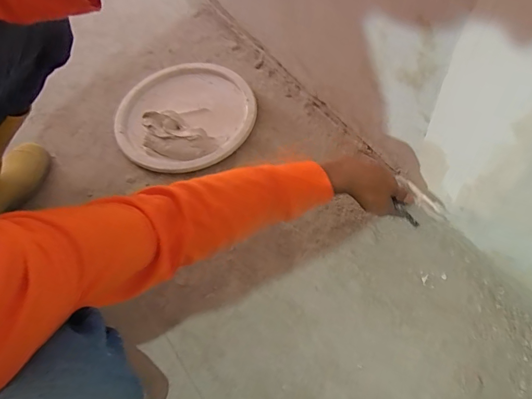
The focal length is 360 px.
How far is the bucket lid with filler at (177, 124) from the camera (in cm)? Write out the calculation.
Opposite edges: (114, 118), (256, 118)
True size: about 31.1 cm
Size in the image = 256 - 114 = 142 px
Depth = focal length * true size / size in the image = 360 * 31.1 / 142 = 78.8 cm
